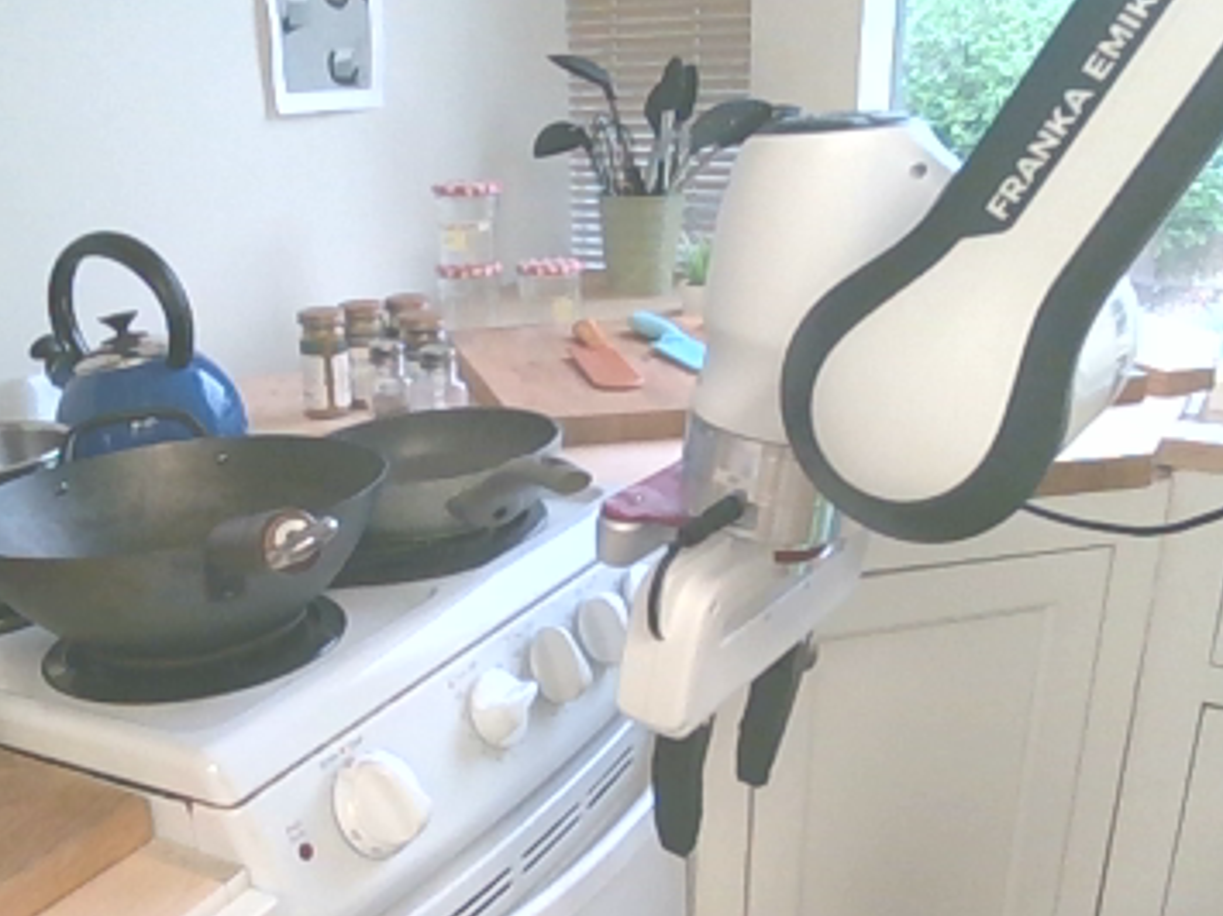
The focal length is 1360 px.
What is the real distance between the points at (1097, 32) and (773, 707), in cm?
39.1
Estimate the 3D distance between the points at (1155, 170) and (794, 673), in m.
0.352
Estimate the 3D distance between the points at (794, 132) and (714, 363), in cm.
10.1
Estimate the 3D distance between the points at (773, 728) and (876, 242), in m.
0.281
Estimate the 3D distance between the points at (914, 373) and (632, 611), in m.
0.179
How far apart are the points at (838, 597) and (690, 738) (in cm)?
13.4
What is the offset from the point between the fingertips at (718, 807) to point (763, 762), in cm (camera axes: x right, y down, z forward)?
2.8, -2.2, 2.1
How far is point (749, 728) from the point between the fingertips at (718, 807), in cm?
4.9
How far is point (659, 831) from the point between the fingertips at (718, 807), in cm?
5.0
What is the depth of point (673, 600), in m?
0.583
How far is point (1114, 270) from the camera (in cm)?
42.8
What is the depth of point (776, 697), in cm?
72.7
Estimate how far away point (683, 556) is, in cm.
57.9
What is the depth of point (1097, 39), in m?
0.412
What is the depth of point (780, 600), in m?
0.649
